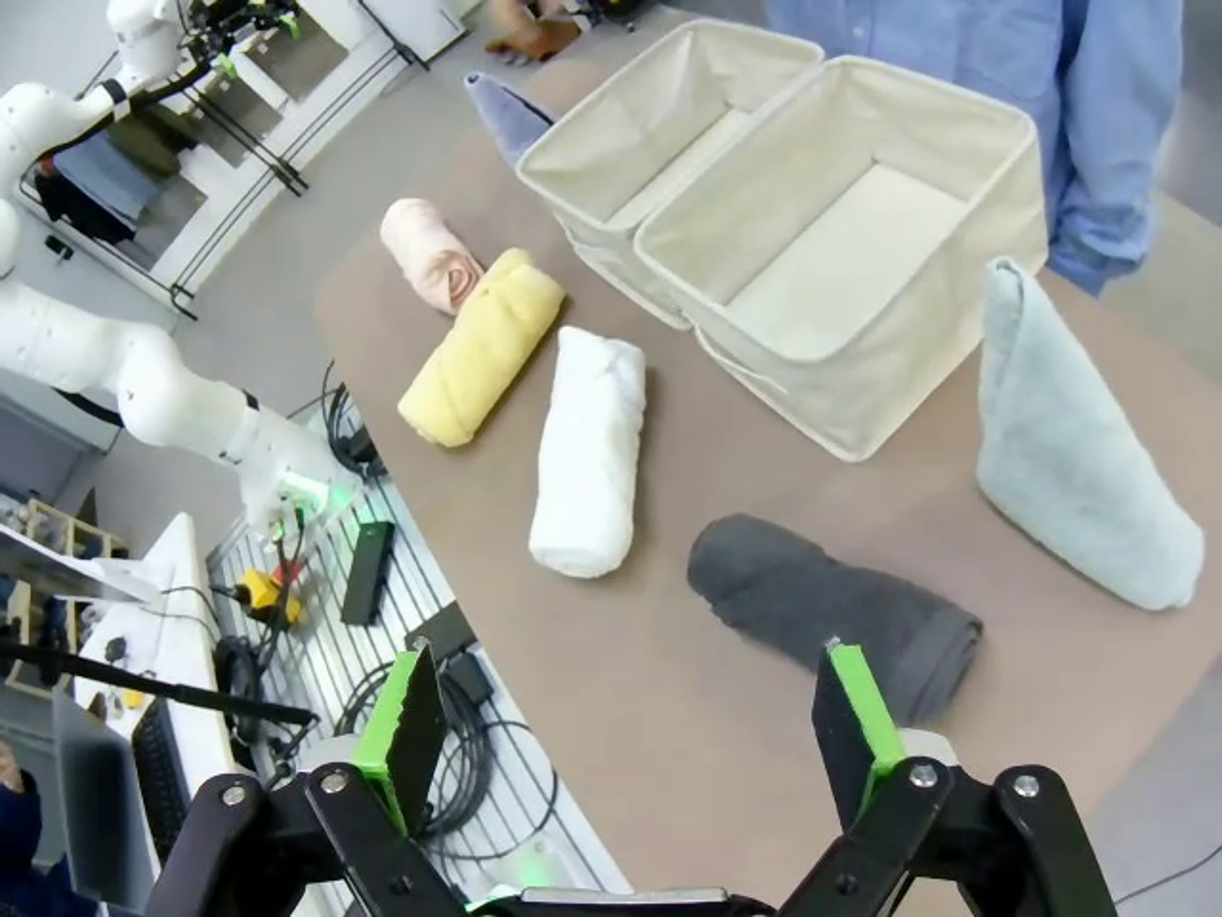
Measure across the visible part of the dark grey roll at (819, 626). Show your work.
Actual span ≈ 7.3 cm
Edge pixels: (799, 663), (855, 565)
Apparent span = sqrt((855 - 799)^2 + (663 - 565)^2) = 113 px
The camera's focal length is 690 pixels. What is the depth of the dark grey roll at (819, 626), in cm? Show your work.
Depth = focal length * actual span / apparent span = 690 * 7.3 / 113 = 44.6 cm
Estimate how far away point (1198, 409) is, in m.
0.396
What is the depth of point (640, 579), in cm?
57.5
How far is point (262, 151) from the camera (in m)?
3.590
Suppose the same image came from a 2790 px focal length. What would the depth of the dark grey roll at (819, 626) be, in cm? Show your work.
Depth = focal length * actual span / apparent span = 2790 * 7.3 / 113 = 180.2 cm
